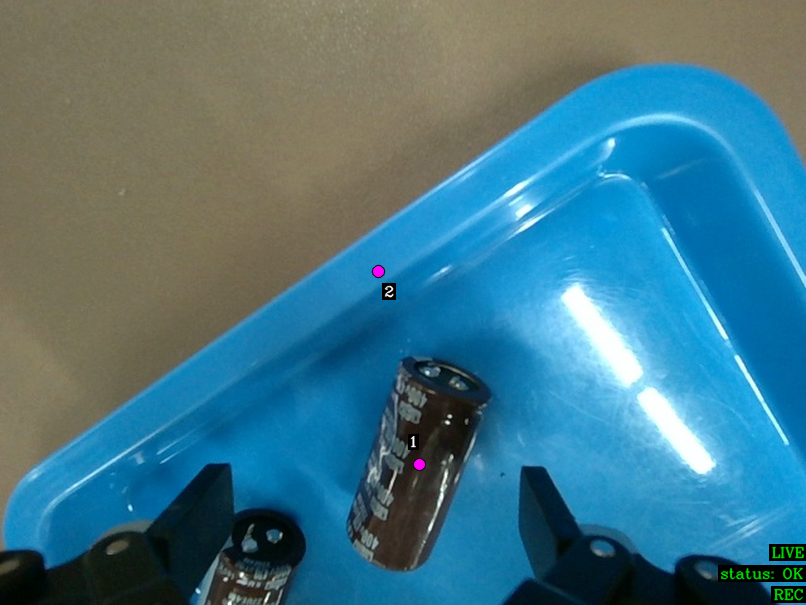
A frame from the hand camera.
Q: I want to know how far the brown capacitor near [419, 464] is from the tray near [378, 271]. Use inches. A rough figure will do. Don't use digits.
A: two inches
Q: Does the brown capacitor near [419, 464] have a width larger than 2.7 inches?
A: no
